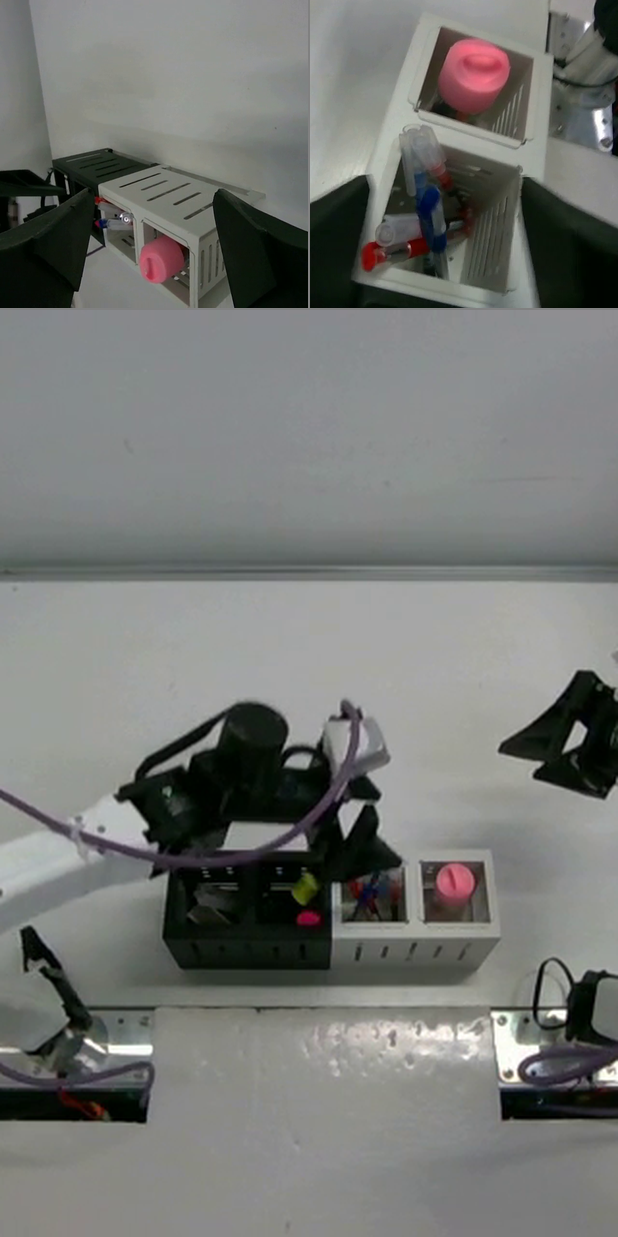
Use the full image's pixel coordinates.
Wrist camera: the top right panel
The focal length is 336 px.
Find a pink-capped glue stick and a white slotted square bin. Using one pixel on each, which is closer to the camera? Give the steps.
Pink-capped glue stick: at (472, 75), depth ~ 20.9 cm
White slotted square bin: at (490, 229), depth ~ 23.6 cm
Compare the depths: 20.9 < 23.6
Closer to the camera: pink-capped glue stick
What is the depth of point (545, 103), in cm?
24.3
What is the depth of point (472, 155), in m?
0.209
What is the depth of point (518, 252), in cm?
18.8
